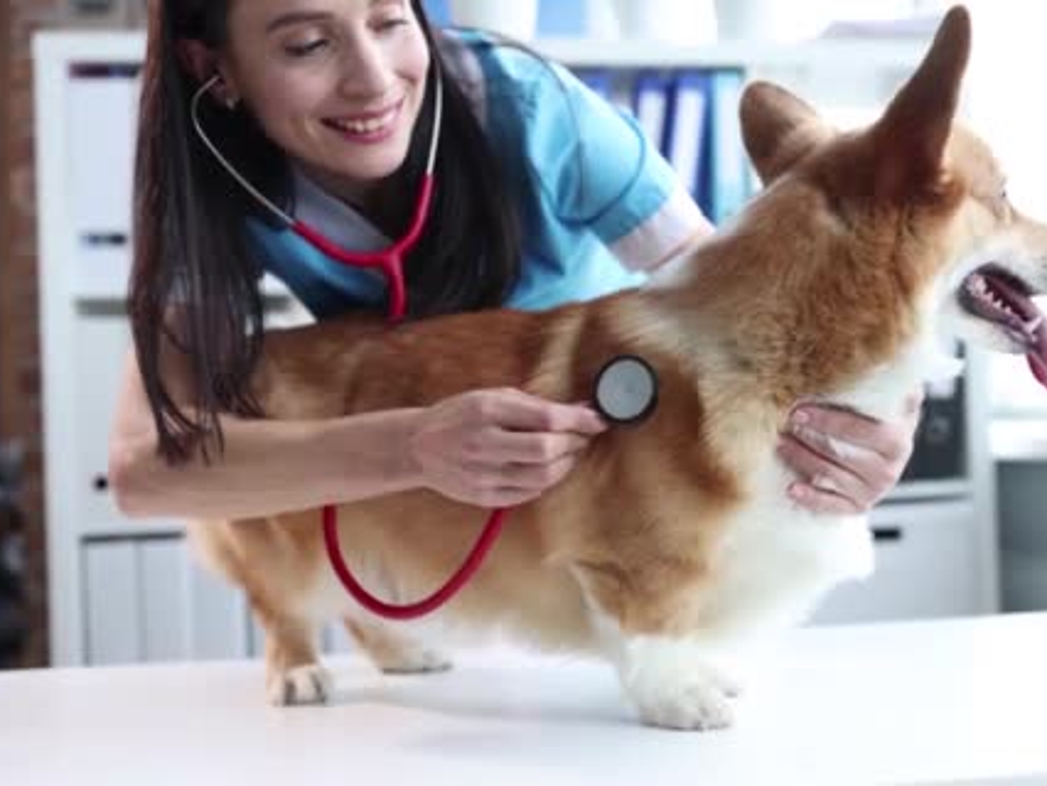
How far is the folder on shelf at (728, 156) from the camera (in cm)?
249.8
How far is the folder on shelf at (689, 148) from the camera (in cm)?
248.8
